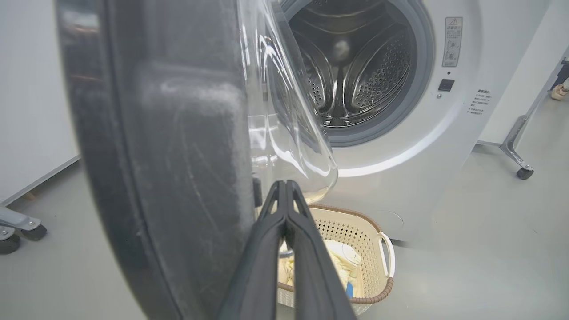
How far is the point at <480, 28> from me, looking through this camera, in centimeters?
32.8
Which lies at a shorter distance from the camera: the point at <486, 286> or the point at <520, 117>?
point at <486, 286>
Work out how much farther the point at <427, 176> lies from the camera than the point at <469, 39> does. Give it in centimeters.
14.3
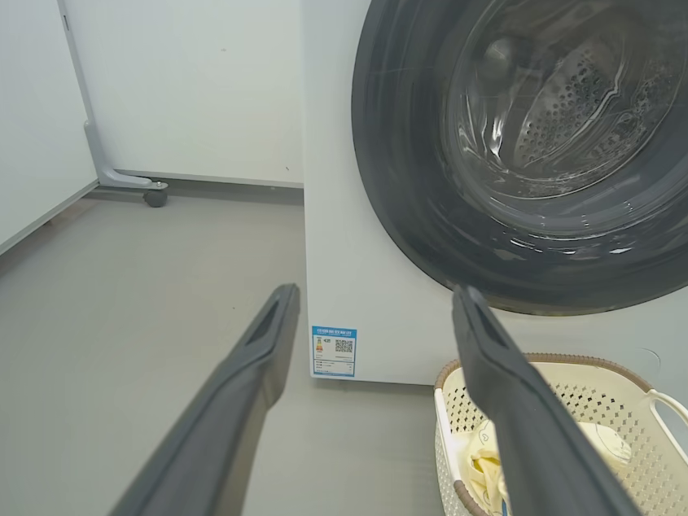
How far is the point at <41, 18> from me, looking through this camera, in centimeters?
78.0
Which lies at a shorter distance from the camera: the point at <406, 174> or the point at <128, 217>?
point at <406, 174>
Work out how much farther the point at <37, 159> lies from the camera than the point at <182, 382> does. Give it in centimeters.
18.7
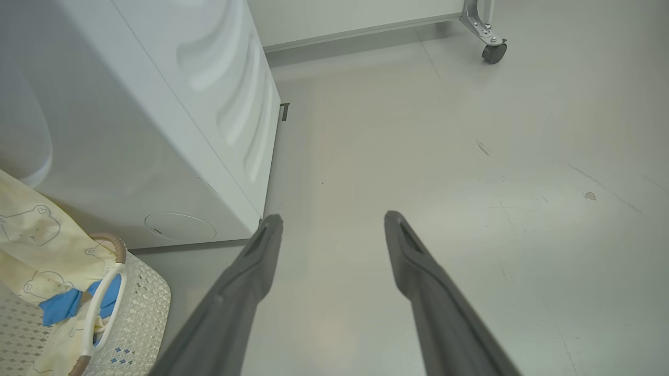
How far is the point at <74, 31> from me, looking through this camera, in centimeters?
17.7
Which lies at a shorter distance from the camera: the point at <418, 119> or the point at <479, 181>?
point at <479, 181>
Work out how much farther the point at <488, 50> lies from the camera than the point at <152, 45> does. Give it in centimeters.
43.8
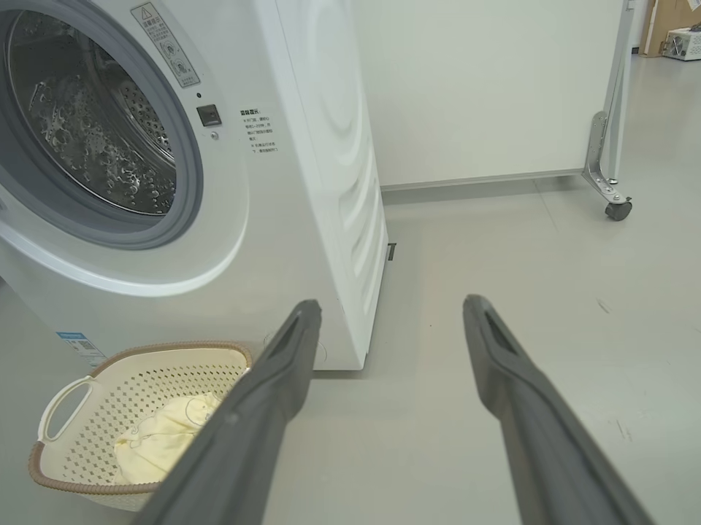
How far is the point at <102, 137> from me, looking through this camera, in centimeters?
62.8
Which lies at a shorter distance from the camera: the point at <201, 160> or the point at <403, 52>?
point at <201, 160>
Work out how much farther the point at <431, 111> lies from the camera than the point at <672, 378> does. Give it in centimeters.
42.1
